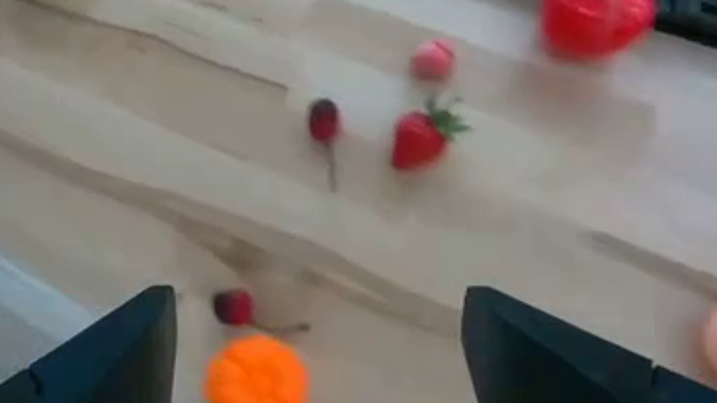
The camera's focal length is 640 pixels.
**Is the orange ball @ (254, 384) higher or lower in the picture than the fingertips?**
In the picture, the orange ball @ (254, 384) appears lower than the fingertips.

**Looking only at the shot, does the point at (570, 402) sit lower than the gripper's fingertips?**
Yes.

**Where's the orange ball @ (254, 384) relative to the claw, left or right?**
Should be left.

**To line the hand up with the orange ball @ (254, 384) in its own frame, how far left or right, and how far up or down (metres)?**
Move the gripper 0.022 metres to the left and 0.136 metres down.

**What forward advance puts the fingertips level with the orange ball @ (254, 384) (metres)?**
About 0.166 metres along the axis.

